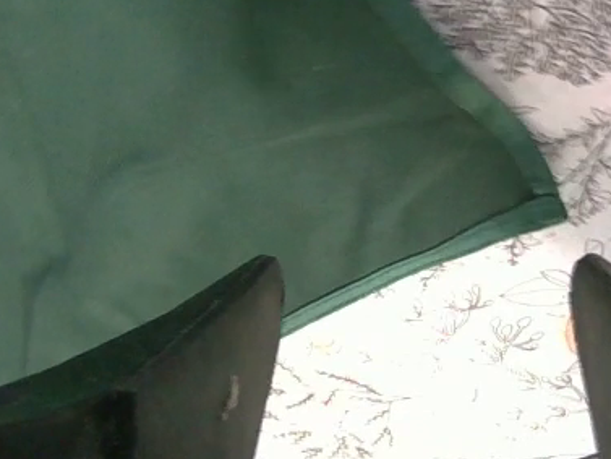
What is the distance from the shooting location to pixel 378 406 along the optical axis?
0.936 feet

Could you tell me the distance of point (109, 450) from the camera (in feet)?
0.255

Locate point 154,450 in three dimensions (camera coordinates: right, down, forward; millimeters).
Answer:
(-17, 26, 89)

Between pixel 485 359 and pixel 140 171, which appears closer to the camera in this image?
pixel 140 171

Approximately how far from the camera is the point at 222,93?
197 mm

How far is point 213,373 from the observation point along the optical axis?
0.109 meters

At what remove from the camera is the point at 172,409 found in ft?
0.307

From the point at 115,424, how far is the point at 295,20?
0.123 metres

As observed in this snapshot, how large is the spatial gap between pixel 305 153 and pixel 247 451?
9.8 centimetres

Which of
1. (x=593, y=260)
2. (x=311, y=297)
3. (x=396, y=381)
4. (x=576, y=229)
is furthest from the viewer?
(x=396, y=381)

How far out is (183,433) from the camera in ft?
0.322

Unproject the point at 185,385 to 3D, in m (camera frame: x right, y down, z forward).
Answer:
(-0.015, 0.020, 0.098)

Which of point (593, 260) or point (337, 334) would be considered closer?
point (593, 260)

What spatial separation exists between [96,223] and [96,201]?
0.033 ft

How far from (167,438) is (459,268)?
148 mm

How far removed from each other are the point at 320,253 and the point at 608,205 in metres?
0.092

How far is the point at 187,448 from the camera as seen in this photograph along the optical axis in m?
0.099

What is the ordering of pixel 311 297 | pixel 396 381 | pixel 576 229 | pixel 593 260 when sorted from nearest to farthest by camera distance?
pixel 593 260
pixel 576 229
pixel 311 297
pixel 396 381

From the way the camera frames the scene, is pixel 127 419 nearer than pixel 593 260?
Yes

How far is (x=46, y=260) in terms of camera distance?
0.264 metres

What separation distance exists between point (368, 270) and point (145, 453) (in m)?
0.151

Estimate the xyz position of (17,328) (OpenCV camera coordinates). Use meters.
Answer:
(-0.109, 0.037, 0.296)

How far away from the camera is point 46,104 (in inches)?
8.45
